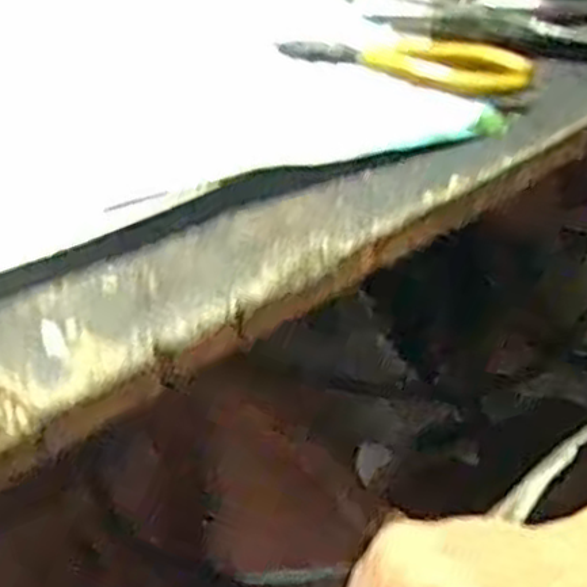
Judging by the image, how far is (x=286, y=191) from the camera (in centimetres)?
35.4

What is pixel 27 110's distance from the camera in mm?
506

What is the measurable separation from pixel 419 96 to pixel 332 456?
0.259 m

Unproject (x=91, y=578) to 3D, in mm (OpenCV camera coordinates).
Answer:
(-129, 182, 637)

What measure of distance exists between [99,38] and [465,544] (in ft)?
1.075

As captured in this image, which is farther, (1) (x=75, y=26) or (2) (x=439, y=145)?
(1) (x=75, y=26)

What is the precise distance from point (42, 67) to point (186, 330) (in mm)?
262

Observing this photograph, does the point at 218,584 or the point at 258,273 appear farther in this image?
the point at 218,584

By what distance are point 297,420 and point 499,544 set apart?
294mm

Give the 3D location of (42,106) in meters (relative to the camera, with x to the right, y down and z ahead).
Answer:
(-0.127, -0.094, 0.508)

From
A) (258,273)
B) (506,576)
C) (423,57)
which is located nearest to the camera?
(506,576)

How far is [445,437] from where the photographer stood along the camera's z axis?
1.913ft

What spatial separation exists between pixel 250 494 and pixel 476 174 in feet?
1.028

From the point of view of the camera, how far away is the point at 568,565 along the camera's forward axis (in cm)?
30.0

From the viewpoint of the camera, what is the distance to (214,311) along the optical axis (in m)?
0.306

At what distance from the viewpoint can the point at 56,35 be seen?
1.678 feet

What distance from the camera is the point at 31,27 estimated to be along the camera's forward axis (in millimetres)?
508

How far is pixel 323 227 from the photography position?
34.2cm

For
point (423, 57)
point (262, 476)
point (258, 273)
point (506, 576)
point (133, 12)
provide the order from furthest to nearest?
point (262, 476)
point (133, 12)
point (423, 57)
point (258, 273)
point (506, 576)

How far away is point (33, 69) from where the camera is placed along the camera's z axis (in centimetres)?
50.9

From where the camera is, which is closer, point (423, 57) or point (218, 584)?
point (423, 57)

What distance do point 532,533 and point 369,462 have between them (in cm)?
28.4

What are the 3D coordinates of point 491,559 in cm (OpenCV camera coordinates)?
(5.7, 7.7, 29.5)
